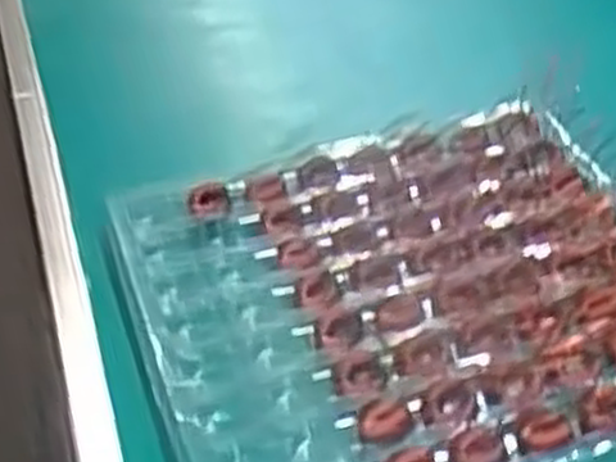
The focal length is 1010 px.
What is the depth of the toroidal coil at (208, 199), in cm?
60.0
